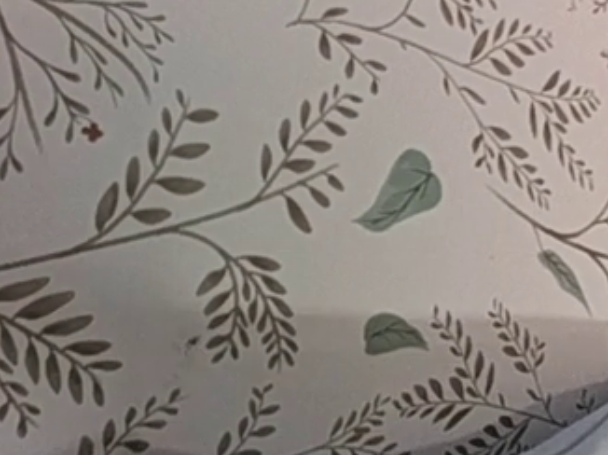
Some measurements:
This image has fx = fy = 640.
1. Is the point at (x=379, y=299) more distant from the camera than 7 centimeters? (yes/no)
Yes
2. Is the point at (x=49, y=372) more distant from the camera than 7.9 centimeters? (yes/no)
Yes
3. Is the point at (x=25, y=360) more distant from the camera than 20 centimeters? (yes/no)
No
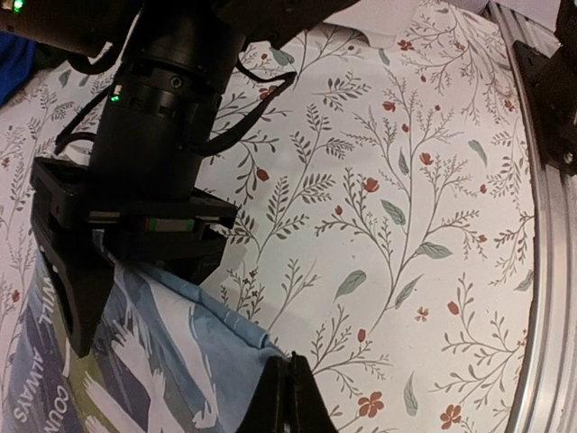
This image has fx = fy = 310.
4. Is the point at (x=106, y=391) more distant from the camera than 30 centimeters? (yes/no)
No
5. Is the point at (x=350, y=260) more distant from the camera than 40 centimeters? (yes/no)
No
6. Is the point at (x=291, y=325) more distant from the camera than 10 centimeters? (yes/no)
Yes
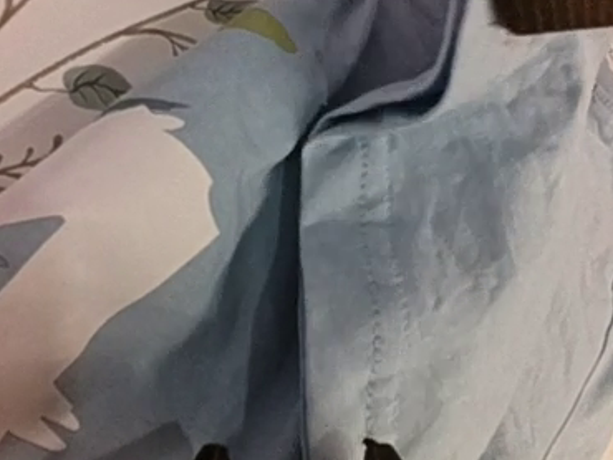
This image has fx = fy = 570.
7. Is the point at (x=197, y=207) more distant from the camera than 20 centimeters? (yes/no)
No
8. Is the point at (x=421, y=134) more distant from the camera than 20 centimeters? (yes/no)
No
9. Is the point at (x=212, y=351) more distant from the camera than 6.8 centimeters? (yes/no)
Yes
